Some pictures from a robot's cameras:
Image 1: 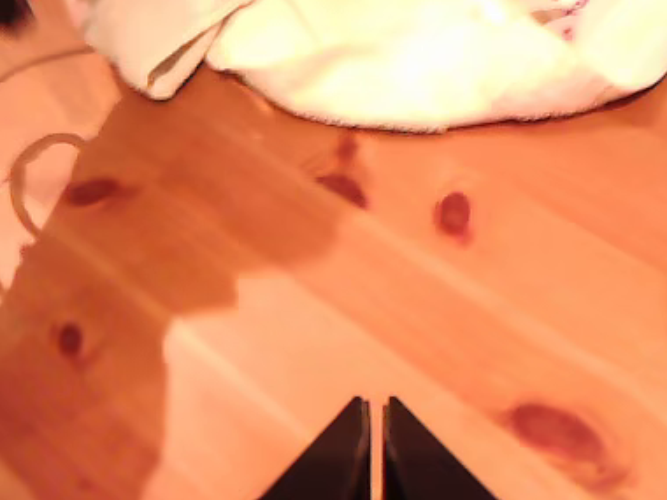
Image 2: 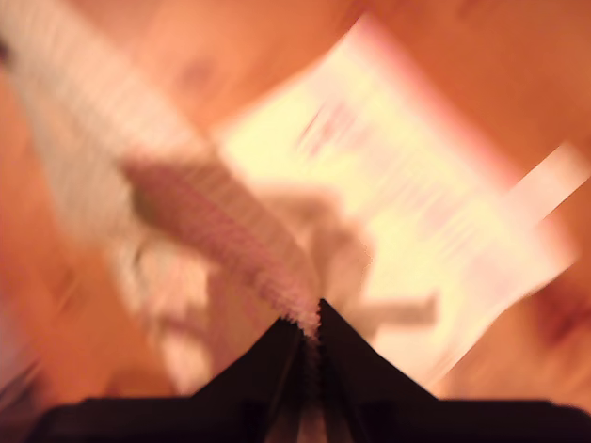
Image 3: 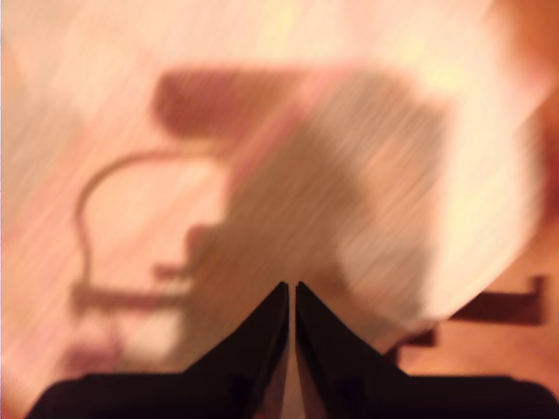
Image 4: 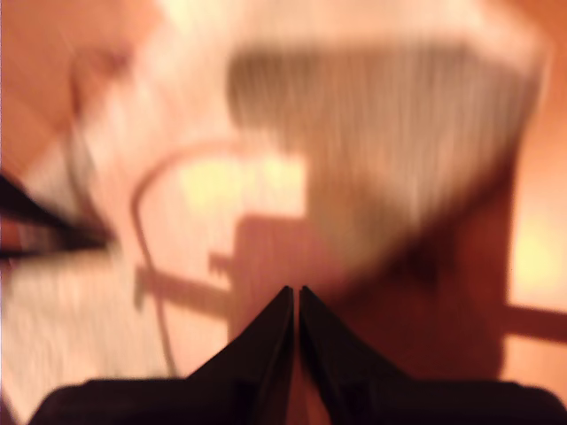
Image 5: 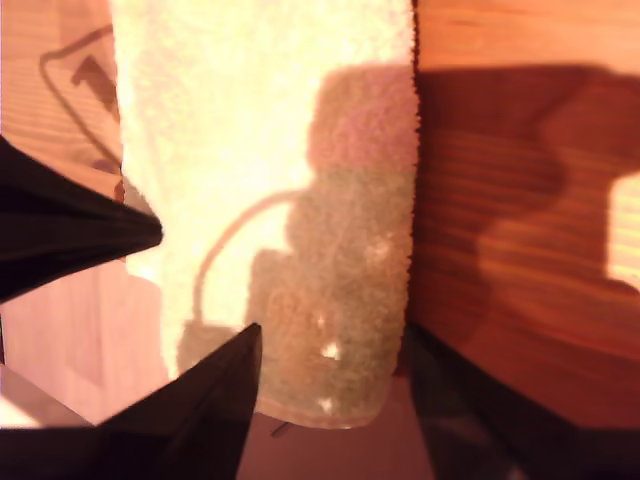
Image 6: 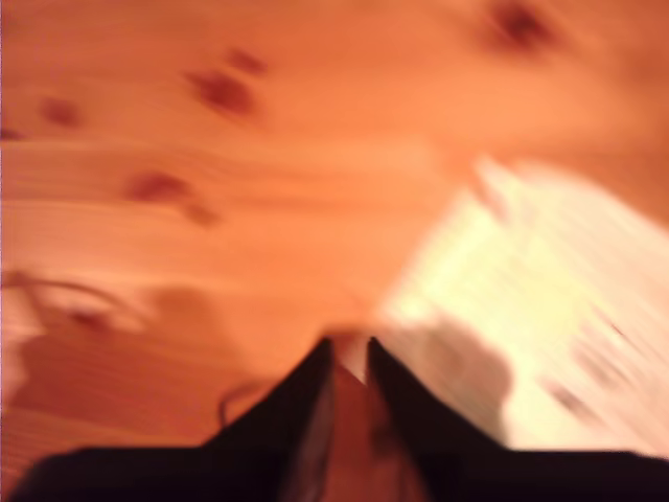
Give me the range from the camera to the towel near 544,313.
about 9.8 inches

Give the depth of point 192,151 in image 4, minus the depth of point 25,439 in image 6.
-4.8 inches

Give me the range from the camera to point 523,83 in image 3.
about 5.6 inches

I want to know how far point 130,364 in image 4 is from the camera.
about 7.9 inches

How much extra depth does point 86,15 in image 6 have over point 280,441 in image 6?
about 11.6 inches

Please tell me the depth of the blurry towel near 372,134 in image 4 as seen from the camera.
about 6.0 inches

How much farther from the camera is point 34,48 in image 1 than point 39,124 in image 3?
12.4 inches

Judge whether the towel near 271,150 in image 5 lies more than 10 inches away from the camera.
no

